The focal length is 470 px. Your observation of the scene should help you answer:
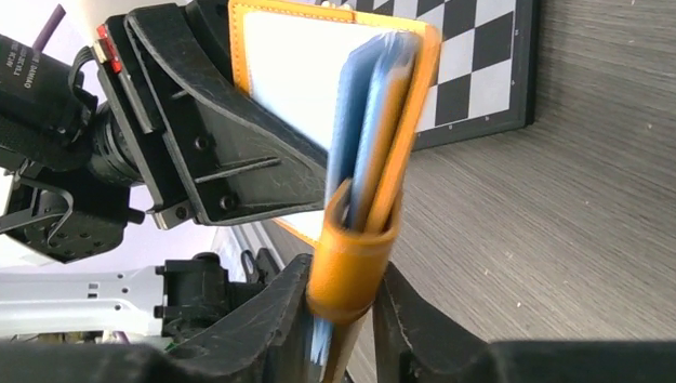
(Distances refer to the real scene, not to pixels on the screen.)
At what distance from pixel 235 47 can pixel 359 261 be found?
13.0 centimetres

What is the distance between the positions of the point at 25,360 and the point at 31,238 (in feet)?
1.120

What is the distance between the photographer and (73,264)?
0.520 metres

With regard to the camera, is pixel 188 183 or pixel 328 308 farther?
pixel 188 183

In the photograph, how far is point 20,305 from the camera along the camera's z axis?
43.2cm

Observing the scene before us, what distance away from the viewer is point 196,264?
519 mm

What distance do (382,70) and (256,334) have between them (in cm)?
5.4

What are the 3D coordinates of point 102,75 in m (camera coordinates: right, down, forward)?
(-0.105, -0.052, 0.213)

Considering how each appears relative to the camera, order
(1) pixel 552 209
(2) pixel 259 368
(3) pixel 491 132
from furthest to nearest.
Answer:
1. (3) pixel 491 132
2. (1) pixel 552 209
3. (2) pixel 259 368

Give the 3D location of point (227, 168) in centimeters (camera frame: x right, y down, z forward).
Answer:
(-5.0, -1.0, 21.4)

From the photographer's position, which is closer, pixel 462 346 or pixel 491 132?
pixel 462 346

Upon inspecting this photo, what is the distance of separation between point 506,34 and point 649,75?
0.324ft

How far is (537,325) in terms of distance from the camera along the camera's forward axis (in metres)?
0.286

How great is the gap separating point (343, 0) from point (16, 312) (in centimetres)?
46.1

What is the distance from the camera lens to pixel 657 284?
0.762ft

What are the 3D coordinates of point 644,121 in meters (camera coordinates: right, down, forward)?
(0.169, -0.039, 0.254)

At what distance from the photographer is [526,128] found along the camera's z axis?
320 mm

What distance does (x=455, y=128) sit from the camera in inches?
13.81

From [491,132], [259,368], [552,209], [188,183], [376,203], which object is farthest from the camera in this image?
[491,132]

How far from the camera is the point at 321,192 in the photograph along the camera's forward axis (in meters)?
0.190

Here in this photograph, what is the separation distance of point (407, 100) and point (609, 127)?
229 mm

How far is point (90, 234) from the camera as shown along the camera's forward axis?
0.317 m

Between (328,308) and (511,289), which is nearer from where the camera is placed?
(328,308)
